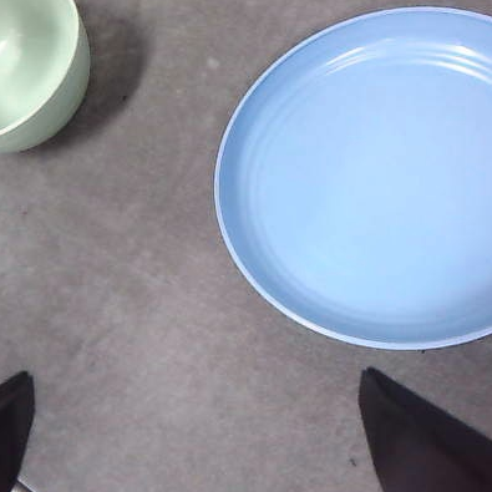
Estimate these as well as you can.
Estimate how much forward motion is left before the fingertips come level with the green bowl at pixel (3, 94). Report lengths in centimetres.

34.0 cm

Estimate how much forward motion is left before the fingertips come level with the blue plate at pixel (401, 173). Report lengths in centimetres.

21.6 cm

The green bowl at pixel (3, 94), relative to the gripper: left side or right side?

left

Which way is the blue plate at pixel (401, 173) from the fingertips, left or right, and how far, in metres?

right 0.118 m

